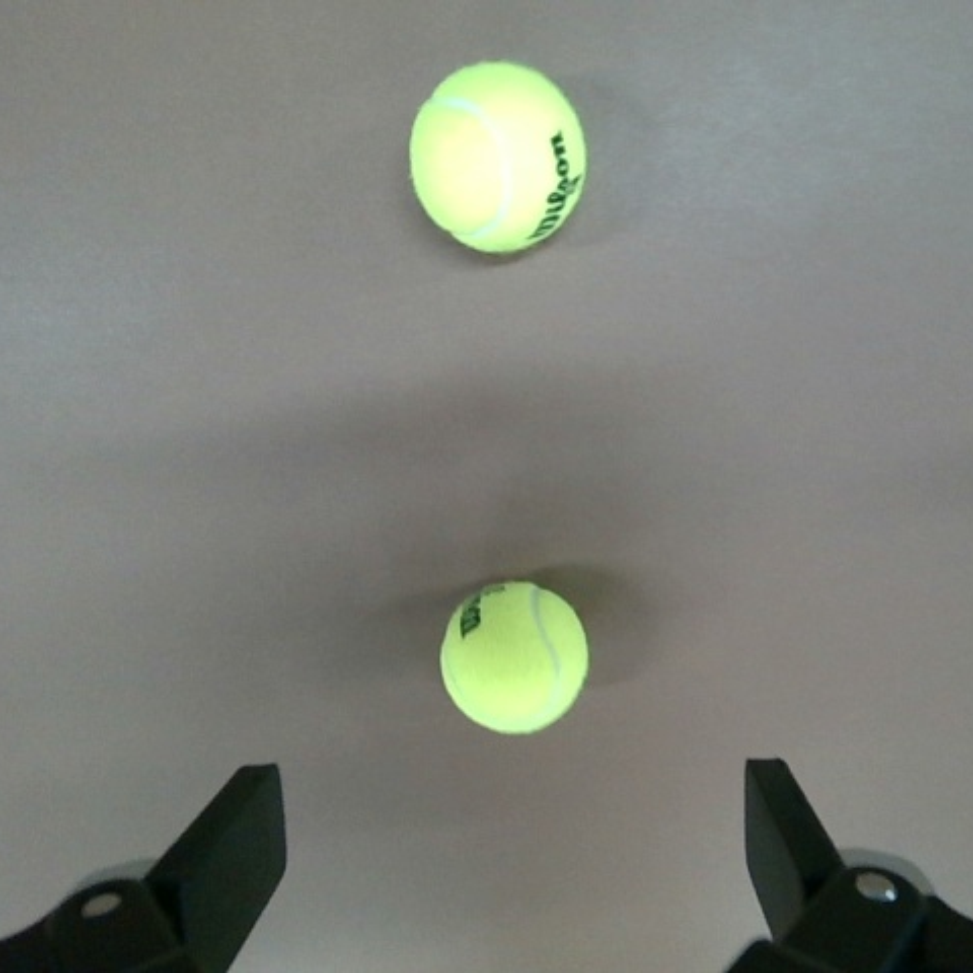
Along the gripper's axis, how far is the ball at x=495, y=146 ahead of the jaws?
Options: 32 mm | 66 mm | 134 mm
134 mm
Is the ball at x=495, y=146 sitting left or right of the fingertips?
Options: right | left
left
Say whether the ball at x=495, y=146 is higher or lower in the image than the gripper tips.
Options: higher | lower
higher
